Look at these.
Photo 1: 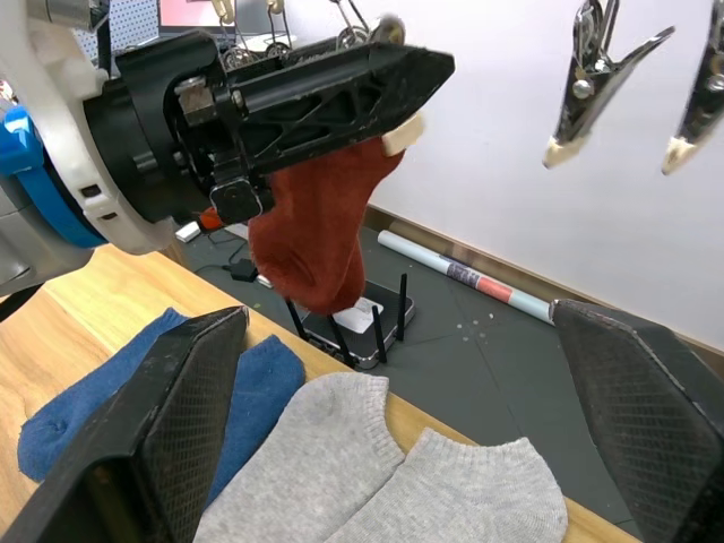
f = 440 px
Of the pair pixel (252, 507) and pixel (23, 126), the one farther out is pixel (252, 507).
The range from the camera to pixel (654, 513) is 0.07 meters.
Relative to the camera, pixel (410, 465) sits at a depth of 0.28 meters.
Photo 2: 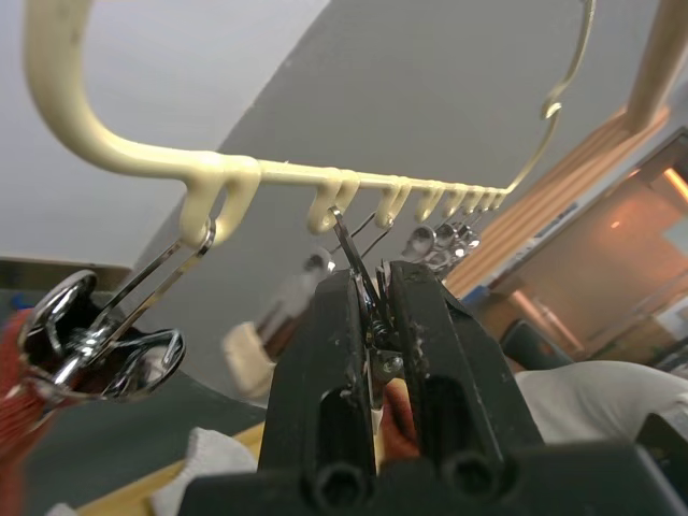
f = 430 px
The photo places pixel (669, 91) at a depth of 0.33 meters.
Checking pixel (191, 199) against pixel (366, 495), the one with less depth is pixel (366, 495).
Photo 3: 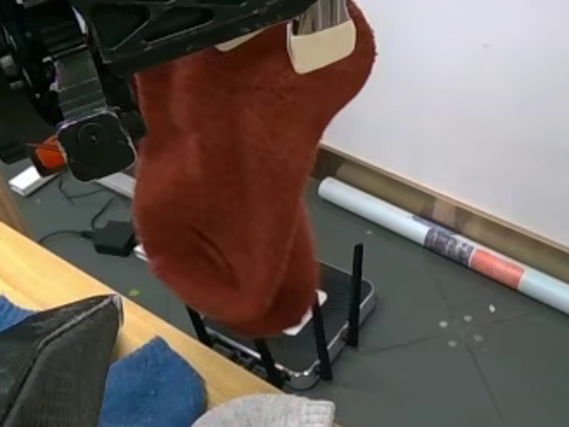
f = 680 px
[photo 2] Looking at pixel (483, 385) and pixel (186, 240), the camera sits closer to pixel (483, 385).
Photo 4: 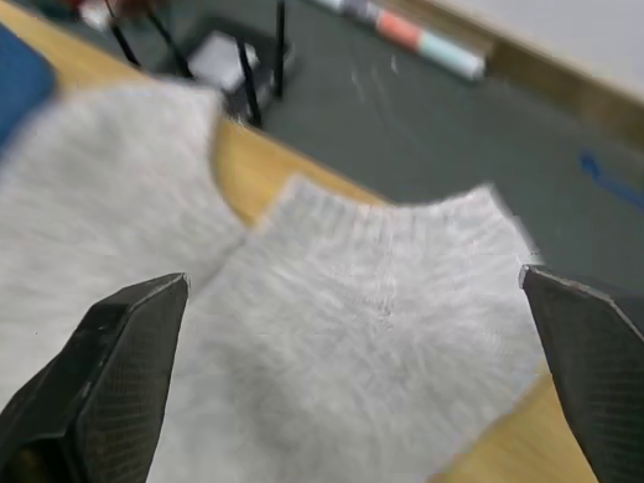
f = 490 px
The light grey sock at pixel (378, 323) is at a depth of 0.15 meters.
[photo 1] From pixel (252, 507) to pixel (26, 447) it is 0.18 meters.
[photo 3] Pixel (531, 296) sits 1.15 meters from the camera.
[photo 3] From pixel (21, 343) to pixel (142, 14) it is 0.10 meters.
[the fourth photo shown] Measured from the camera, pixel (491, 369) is 0.14 meters away.
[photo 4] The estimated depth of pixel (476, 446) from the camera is 0.14 meters.
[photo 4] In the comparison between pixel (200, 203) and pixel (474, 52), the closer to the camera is pixel (200, 203).
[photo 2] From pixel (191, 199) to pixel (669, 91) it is 0.40 meters.
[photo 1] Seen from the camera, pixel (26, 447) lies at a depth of 0.32 meters.
